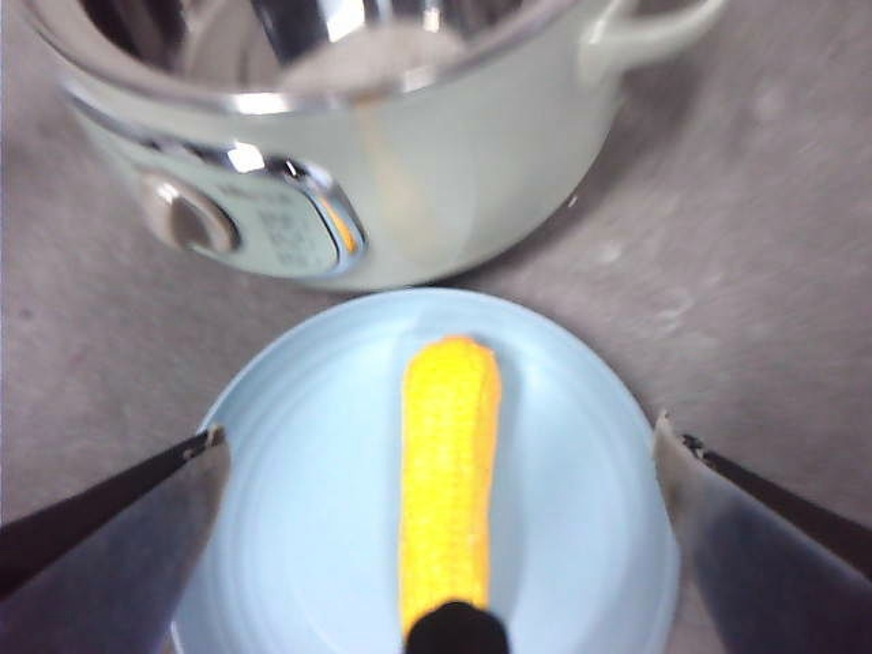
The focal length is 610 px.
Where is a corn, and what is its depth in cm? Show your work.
Pixel: (453, 378)
Opposite edges: (402, 485), (489, 487)
Apparent span = √((489 - 402)² + (487 - 485)²) = 87 px
Real span ≈ 3.4 cm
Depth = focal length × real span / apparent span = 610 × 3.4 / 87 = 23.8 cm
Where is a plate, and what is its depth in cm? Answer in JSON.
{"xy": [294, 575], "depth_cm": 25.3}
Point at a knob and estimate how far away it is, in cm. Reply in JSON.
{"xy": [183, 217], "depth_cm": 22.6}
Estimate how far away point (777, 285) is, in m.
0.29
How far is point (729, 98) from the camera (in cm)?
33.9
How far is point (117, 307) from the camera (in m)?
0.32
